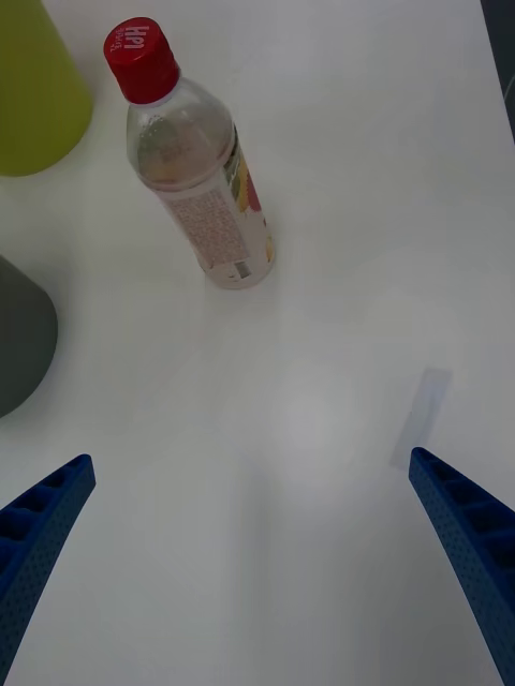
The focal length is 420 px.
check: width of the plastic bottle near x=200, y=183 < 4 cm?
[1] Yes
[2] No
[2]
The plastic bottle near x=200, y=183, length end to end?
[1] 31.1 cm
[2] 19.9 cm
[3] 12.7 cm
[2]
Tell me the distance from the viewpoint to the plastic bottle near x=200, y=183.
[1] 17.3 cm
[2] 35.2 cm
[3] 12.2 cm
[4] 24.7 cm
[4]
